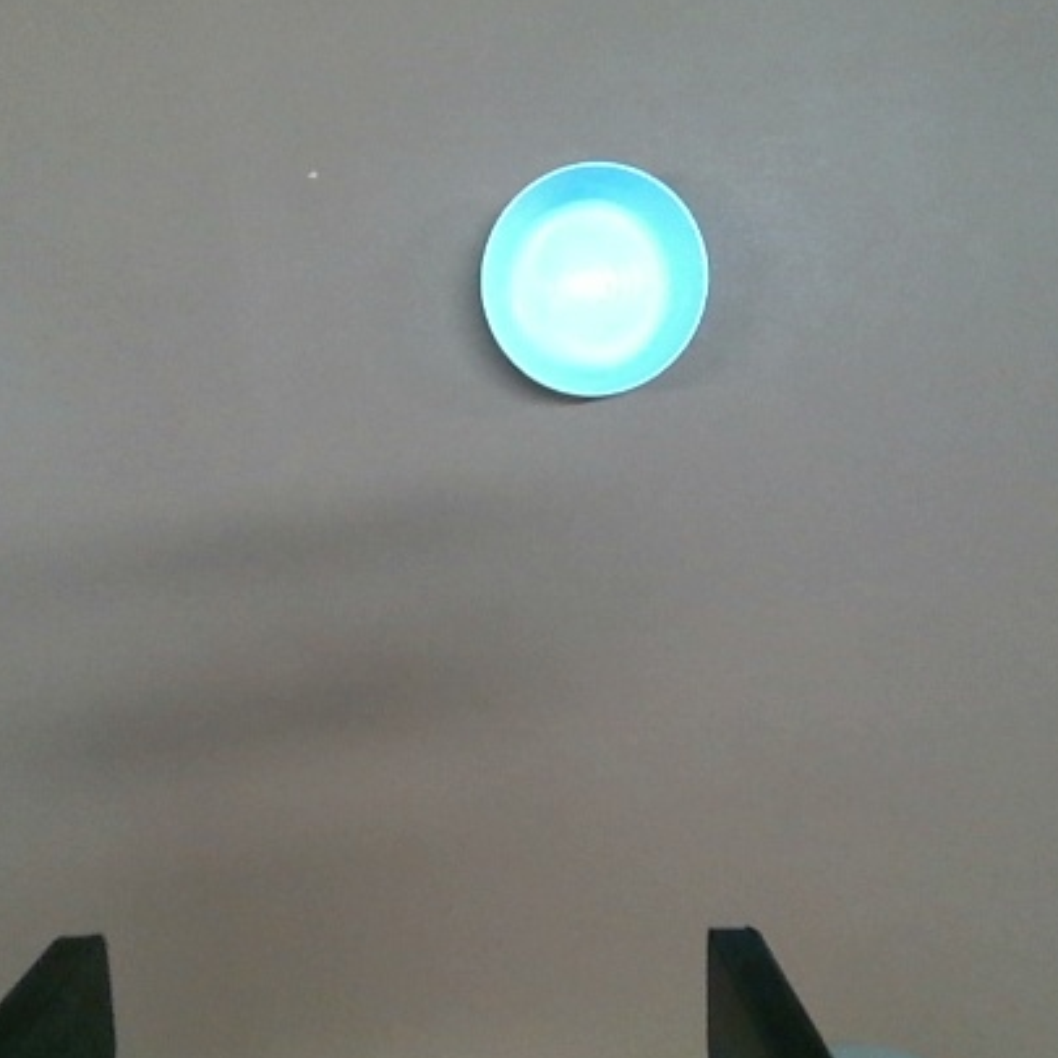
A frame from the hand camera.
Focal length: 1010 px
Operator: What's the light blue bowl's width?
Robot: 0.122 meters.
Operator: Checking: how far is the light blue bowl from my camera right now?
Robot: 0.562 meters.
